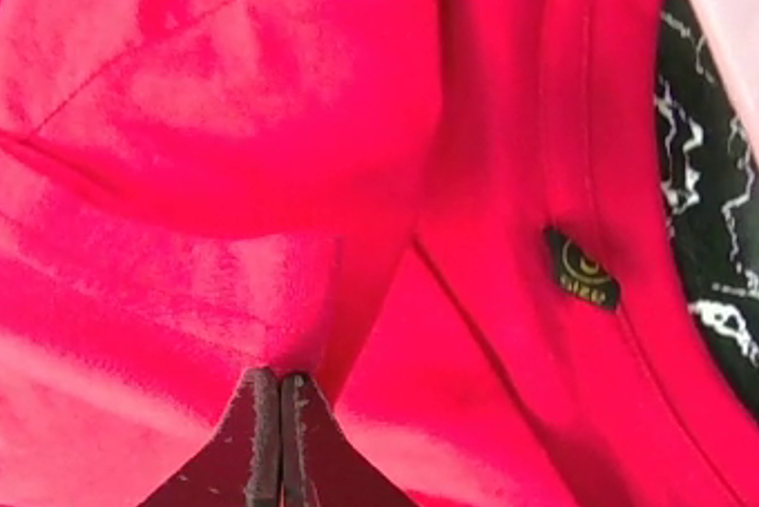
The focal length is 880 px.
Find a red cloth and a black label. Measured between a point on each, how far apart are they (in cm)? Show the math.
Red cloth: at (273, 108), depth ≈ 19.9 cm
Black label: at (581, 275), depth ≈ 19.5 cm
Difference across the image ≈ 7.9 cm
Depth difference = 19.9 − 19.5 = 0.4 cm
Straight-line distance = √(difference across the image² + depth difference²) = √(7.9² + 0.4²) = 7.9 cm
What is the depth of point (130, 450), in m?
0.263
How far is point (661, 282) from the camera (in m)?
0.193
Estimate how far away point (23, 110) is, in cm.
23.2
